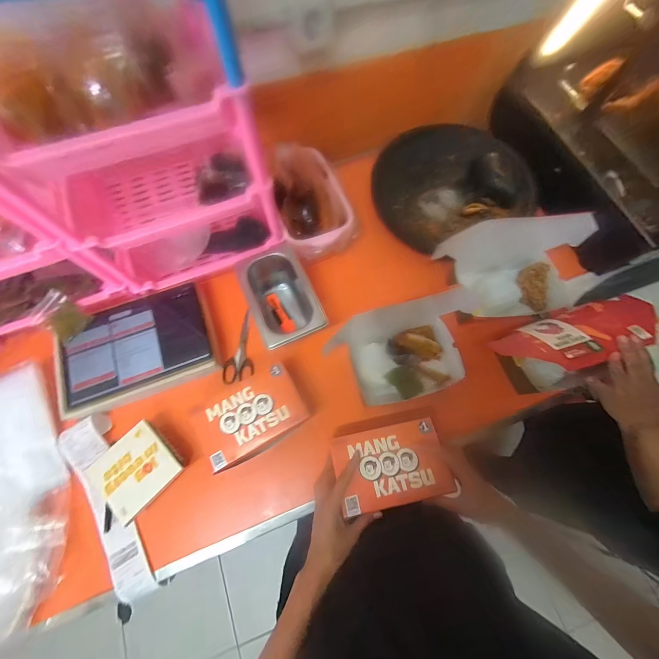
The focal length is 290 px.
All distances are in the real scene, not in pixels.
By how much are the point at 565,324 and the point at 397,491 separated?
39.0 centimetres

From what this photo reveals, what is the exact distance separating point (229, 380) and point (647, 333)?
2.280 feet

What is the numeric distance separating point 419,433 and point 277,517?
0.270 metres

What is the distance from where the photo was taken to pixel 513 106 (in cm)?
66.1

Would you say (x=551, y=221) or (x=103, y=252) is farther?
(x=551, y=221)

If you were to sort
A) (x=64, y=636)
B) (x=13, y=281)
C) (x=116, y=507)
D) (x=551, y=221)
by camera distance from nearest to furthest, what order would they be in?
(x=116, y=507) → (x=551, y=221) → (x=13, y=281) → (x=64, y=636)

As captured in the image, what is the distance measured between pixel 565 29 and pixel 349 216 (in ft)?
1.656

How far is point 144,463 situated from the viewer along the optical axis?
1.496 feet

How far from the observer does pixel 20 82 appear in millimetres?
313

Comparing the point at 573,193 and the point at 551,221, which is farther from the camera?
the point at 573,193

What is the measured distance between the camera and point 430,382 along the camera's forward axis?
0.523 m

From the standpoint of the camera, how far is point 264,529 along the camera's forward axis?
1.521 feet

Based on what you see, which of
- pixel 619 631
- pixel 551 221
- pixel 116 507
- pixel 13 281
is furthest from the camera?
pixel 13 281

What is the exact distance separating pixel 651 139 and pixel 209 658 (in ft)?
6.993

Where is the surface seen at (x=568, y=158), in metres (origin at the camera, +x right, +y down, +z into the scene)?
(0.476, -0.341, 0.571)

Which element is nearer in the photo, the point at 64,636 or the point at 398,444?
the point at 398,444

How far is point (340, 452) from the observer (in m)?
0.452

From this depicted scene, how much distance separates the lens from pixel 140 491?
0.441 m

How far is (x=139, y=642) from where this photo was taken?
1.117 metres

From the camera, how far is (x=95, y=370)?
0.495m

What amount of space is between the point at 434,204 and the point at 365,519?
2.063 feet

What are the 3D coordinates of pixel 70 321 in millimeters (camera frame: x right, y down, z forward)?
(-479, -15, 529)

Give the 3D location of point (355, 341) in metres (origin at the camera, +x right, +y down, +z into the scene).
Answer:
(0.051, 0.024, 0.549)
